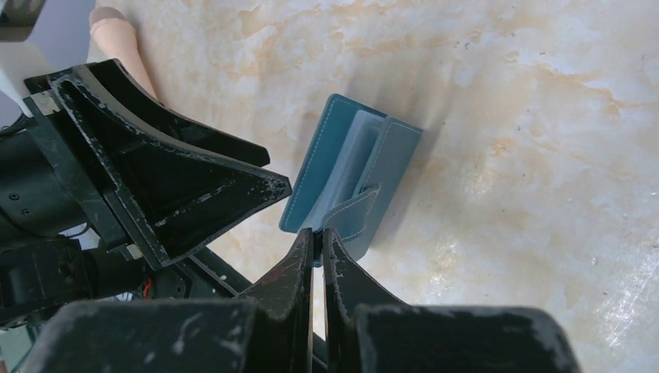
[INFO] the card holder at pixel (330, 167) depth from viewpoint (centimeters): 23.0
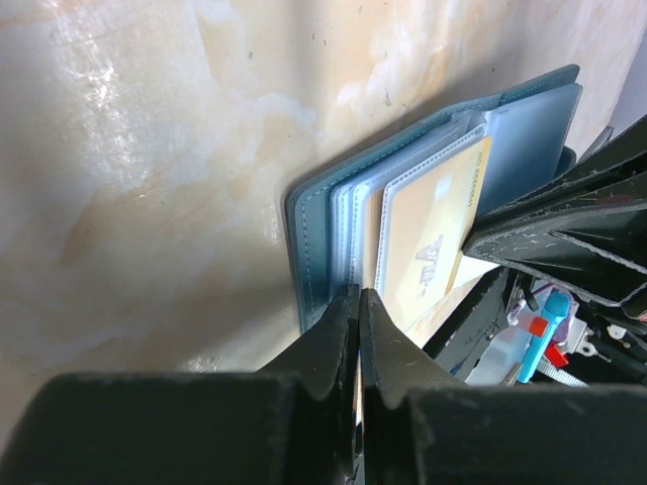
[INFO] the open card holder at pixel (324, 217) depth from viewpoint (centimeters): 12.3
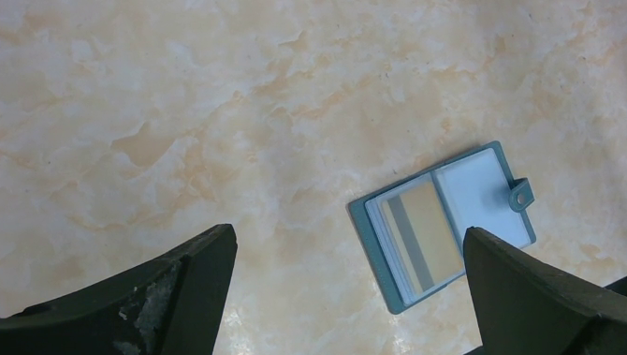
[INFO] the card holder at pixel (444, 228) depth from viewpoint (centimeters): 35.1
